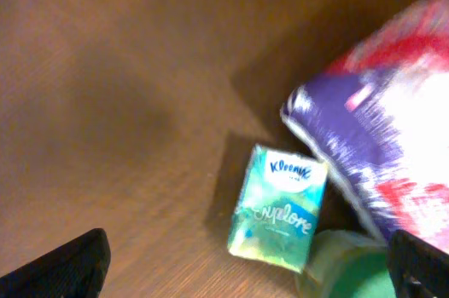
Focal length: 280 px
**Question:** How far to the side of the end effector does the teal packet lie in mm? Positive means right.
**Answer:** 19

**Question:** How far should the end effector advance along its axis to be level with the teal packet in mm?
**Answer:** 74

